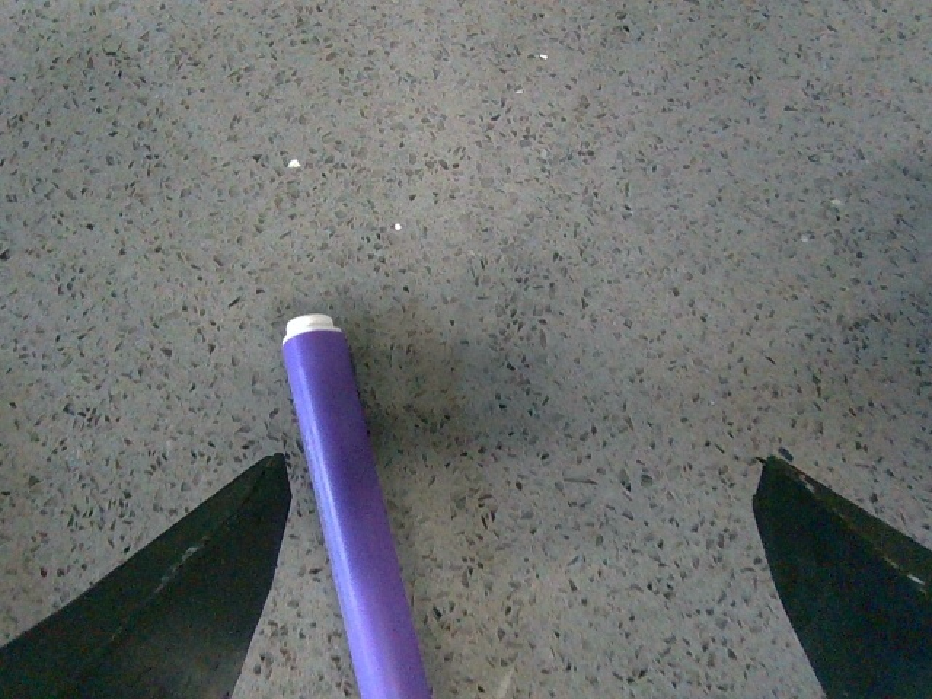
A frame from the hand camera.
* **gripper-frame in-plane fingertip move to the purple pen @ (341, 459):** left by 38 mm and down by 21 mm
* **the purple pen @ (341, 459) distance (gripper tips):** 53 mm
